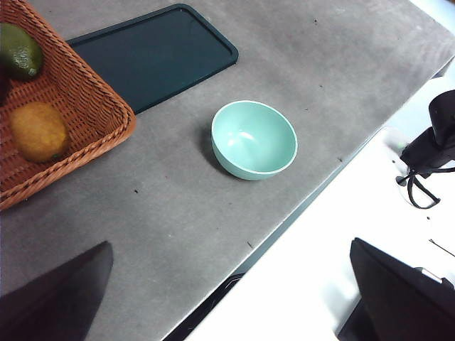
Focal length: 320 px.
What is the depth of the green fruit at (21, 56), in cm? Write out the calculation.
True size ≈ 6.4 cm
Edge pixels: (21, 28), (21, 79)
Apparent size = 79 - 28 = 51 px
Depth = focal length · true size / apparent size = 320 · 6.4 / 51 = 40.2 cm
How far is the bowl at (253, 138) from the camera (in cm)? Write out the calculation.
True size ≈ 11.4 cm
Edge pixels: (254, 101), (254, 180)
Apparent size = 180 - 101 = 79 px
Depth = focal length · true size / apparent size = 320 · 11.4 / 79 = 46.2 cm
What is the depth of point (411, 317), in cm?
8.6
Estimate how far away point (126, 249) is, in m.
0.37
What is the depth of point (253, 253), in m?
0.41
